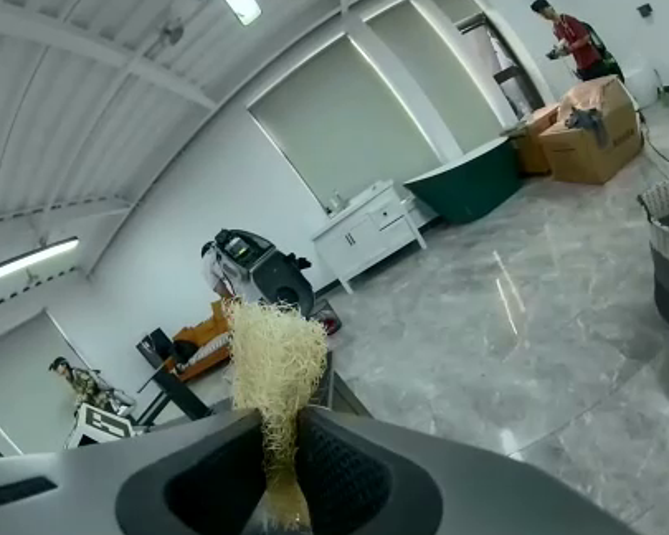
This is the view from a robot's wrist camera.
What's the spatial distance between pixel (512, 279) and pixel (258, 91)?
A) 467cm
B) 328cm
B
How far would I have to move to get from pixel (265, 157) to pixel (392, 81) in a straight line?
A) 90cm
B) 178cm
C) 46cm
D) 353cm
B
i need the depth for pixel (392, 81)
A) 418cm
B) 263cm
B
Is pixel (377, 104) further back in the scene than pixel (512, 279)?
A) Yes
B) No
A
Which one's nearer, pixel (258, 91) or pixel (93, 119)?
A) pixel (93, 119)
B) pixel (258, 91)
A
checking depth order, pixel (157, 372) or pixel (265, 157) nearer the camera?
A) pixel (157, 372)
B) pixel (265, 157)
A
